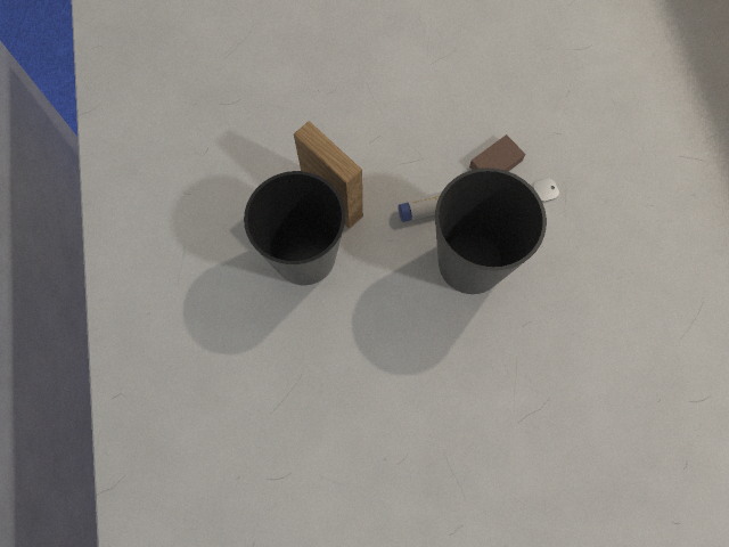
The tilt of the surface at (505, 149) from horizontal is 0 degrees.
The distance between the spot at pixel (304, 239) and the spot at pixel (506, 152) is 21.3 cm.
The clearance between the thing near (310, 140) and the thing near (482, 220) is 6.8 cm.
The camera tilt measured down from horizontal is 72 degrees.
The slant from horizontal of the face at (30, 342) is 90 degrees.
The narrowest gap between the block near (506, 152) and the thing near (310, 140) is 11.7 cm.
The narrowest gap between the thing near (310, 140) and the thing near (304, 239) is 0.8 cm.
